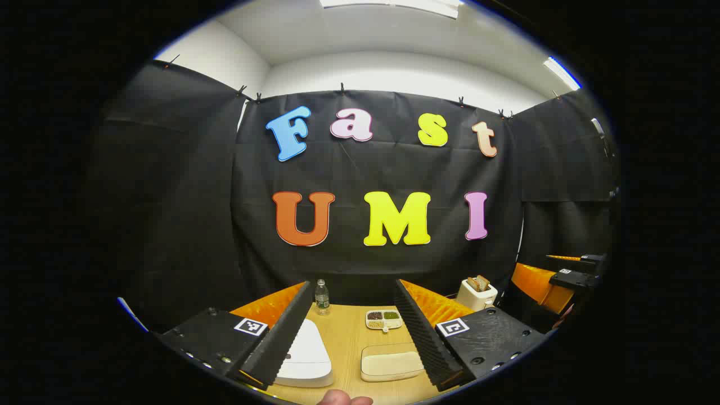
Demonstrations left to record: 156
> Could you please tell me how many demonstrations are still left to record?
There are 156 demonstrations left to record.
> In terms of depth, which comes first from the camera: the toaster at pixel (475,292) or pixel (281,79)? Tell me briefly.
The toaster at pixel (475,292), I think.
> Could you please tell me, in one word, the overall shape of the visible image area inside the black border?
Round
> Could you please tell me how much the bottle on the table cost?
Sorry, the photo can't tell me.
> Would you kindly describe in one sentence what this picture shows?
A fisheye view shows a gripper's two jaws over a light wooden table with several items on it, in front of black curtains bearing colorful letters that spell "Fast UMI".
